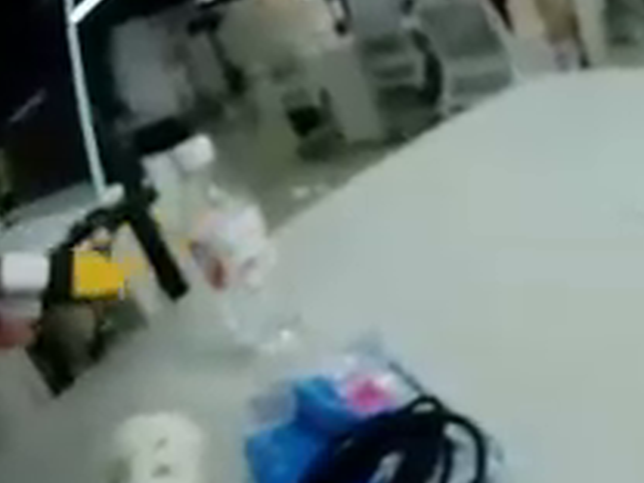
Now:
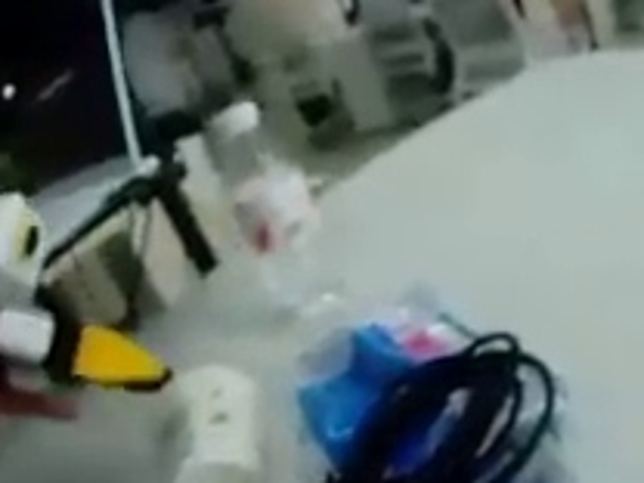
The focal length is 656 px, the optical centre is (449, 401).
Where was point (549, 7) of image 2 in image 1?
[538, 21]
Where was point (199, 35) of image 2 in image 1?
[194, 41]
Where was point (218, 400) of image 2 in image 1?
[162, 452]
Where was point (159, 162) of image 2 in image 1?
[124, 191]
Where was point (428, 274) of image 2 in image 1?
[380, 316]
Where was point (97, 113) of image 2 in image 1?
[68, 135]
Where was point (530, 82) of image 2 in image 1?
[508, 103]
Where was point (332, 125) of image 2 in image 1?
[322, 136]
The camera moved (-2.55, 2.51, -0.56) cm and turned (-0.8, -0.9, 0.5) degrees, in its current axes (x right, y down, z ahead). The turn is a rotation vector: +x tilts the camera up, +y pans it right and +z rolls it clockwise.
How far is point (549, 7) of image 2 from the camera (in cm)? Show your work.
Match in image 1: (538, 21)
Lens distortion: too large to triangulate
Depth ≈ 236.1 cm
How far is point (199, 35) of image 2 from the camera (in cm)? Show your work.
Match in image 1: (194, 41)
Lens distortion: too large to triangulate
Depth ≈ 413.1 cm
